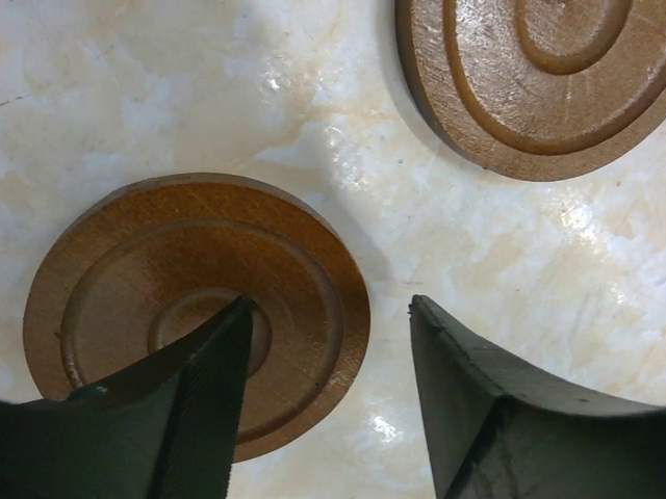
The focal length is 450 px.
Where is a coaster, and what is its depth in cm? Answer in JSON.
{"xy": [193, 239], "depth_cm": 13.5}
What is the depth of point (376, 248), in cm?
16.0
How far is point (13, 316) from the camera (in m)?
0.140
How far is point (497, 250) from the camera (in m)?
0.173
